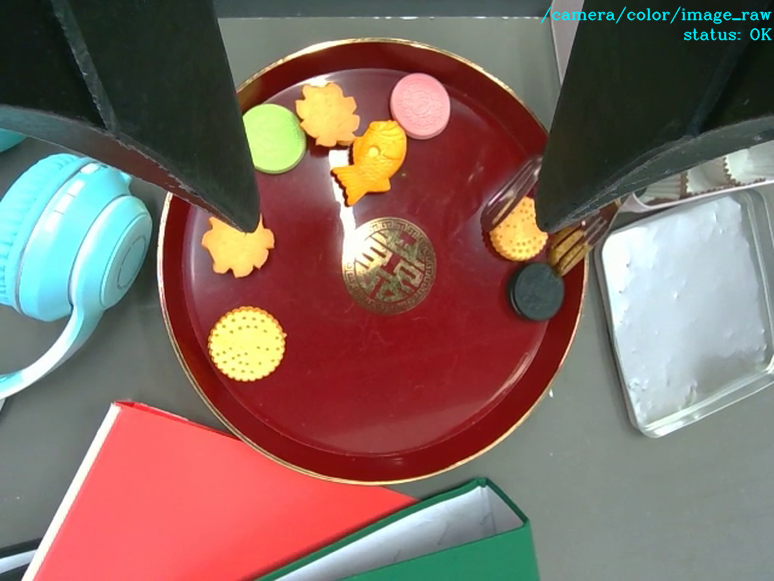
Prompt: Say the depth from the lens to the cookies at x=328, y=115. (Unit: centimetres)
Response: Approx. 31.0 centimeters.

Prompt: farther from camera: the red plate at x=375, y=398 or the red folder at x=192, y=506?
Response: The red plate.

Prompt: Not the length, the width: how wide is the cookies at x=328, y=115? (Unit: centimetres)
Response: Approx. 3.9 centimeters.

